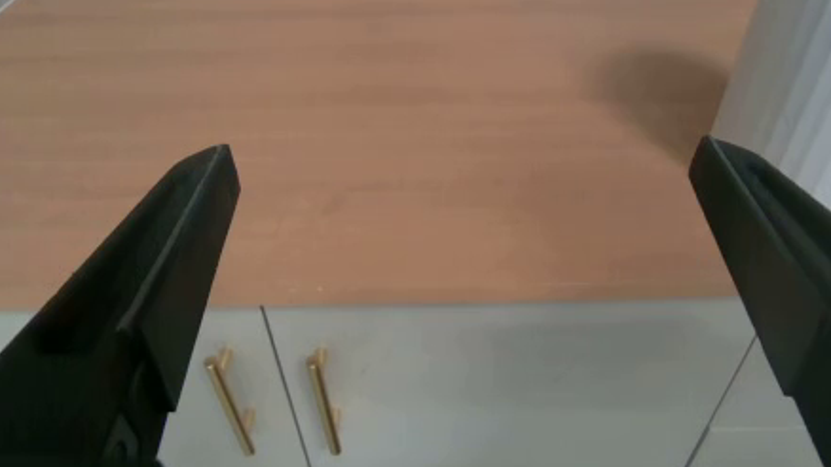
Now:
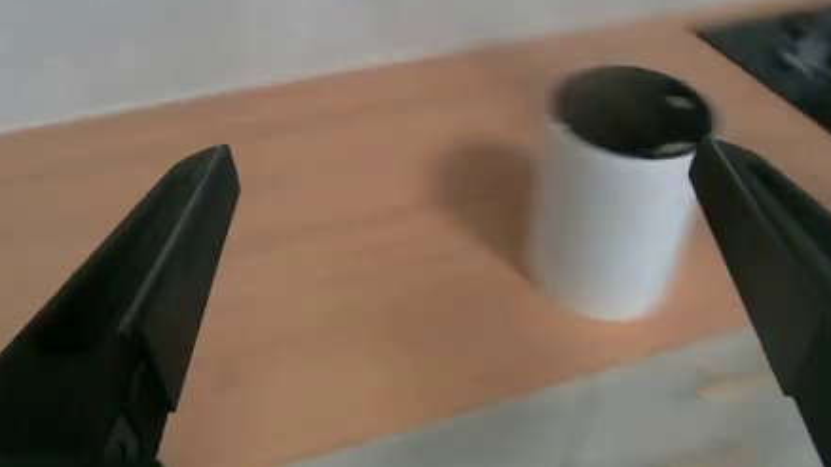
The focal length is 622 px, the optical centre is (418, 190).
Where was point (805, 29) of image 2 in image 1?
out of view
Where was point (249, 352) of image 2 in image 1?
[363, 190]
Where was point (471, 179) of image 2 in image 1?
[643, 81]
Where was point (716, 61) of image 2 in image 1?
out of view
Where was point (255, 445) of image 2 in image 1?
[350, 273]
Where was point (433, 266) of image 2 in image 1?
[587, 149]
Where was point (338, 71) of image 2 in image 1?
out of view
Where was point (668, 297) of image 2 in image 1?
out of view
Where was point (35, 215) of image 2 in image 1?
[180, 49]
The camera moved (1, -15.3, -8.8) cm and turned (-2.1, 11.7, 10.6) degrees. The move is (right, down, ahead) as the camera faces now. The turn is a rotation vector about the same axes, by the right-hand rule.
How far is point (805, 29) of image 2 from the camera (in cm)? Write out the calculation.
In image 1: out of view, so can't triangulate
Depth by eye ≈ 99.2 cm
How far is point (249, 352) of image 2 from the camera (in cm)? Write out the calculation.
In image 1: (363, 190)
Lens distortion: small
Corrected for the turn = (363, 190) rotated by (2.1, -11.7, -10.6) degrees = (230, 189)
Shift in y = 189 - 352 = -163 px
Pixels from centre = 189 - 190 = -1 px
Depth = (focal length × move down - pixels from centre × move ahead) / shift = (622 × (-15.3) - (-1) × (-8.8)) / (-163) = (-9516.6 - 8.8) / (-163) = -9525.4 / (-163) = 58.4 cm
